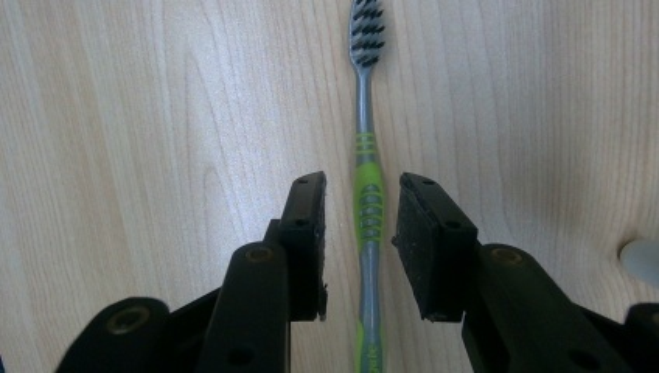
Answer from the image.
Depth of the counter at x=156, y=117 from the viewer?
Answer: Maybe 5.9 inches.
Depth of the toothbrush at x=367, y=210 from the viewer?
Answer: Maybe 5.5 inches.
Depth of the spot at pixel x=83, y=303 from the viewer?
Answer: Maybe 6.5 inches.
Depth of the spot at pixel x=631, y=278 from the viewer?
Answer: Maybe 5.9 inches.
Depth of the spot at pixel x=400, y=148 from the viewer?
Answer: Maybe 5.8 inches.
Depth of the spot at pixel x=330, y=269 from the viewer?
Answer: Maybe 6.1 inches.
